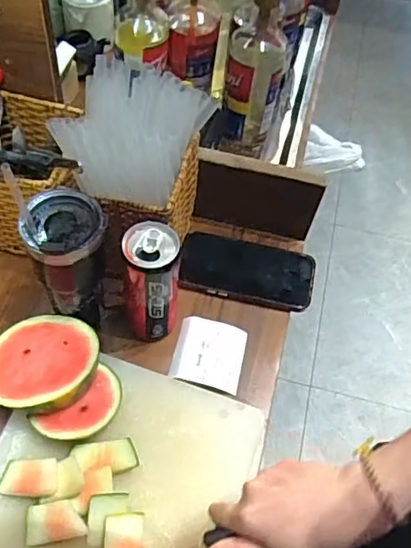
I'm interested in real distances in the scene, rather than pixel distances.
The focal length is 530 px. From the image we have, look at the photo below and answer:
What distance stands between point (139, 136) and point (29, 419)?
29.7cm

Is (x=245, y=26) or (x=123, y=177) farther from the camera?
(x=245, y=26)

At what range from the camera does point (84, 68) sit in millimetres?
939

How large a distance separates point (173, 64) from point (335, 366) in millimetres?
1001

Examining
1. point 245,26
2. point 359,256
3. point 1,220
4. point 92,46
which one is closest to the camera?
point 1,220

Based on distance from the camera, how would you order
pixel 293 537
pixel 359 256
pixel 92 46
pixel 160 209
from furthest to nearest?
pixel 359 256 > pixel 92 46 > pixel 160 209 > pixel 293 537

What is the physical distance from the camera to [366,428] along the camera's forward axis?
4.680 feet

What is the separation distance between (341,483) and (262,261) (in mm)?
346

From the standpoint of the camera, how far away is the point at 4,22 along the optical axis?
54.8 centimetres

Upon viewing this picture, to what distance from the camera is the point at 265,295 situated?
0.648 metres

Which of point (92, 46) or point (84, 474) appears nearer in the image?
point (84, 474)

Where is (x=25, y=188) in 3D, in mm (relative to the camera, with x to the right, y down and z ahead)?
(-186, -86, 535)

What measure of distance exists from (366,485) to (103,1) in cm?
90.4

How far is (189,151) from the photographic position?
1.892 ft

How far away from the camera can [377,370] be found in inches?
60.12

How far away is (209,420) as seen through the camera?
550mm

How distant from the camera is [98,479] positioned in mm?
483

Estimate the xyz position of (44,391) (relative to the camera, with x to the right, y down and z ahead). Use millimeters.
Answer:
(-159, 117, 498)

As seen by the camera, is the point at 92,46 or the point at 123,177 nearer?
the point at 123,177

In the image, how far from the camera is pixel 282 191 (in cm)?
65.7

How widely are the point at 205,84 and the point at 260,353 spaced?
1.503 feet

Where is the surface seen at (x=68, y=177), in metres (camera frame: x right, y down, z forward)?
(-0.143, -0.097, 0.543)

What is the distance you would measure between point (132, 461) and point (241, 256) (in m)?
0.297
